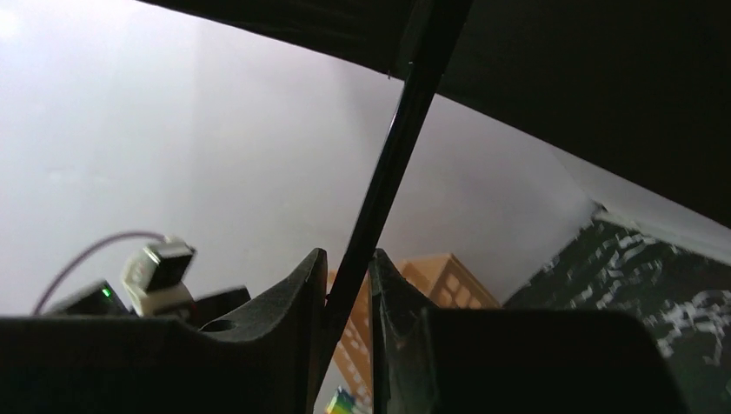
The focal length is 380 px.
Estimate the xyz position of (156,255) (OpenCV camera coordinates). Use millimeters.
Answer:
(-189, 44, 339)

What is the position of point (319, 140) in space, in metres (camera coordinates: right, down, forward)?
(-0.080, -0.116, 0.661)

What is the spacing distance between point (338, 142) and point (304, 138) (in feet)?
0.194

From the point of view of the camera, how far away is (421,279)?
1.476 ft

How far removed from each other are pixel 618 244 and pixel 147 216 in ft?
2.631

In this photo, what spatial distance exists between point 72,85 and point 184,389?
2.461ft

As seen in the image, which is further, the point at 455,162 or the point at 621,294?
the point at 455,162

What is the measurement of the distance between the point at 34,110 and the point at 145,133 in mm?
169

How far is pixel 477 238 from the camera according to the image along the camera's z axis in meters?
0.738

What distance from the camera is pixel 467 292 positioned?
0.420 metres

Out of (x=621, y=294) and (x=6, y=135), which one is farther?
(x=6, y=135)

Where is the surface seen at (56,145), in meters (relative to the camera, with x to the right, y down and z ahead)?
(-0.507, -0.101, 0.614)

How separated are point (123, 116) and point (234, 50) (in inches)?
8.36

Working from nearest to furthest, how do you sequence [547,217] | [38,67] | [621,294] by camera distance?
[621,294] → [38,67] → [547,217]

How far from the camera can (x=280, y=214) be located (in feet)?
2.233

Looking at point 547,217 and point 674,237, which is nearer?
point 674,237

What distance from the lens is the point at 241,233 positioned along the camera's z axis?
0.680 meters

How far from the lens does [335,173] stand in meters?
0.676

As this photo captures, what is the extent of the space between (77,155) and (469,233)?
2.311 feet

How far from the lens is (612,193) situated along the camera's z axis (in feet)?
2.151

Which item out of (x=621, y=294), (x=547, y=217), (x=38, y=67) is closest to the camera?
(x=621, y=294)

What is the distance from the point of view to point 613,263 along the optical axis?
0.597m

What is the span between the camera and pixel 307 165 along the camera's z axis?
66.8cm
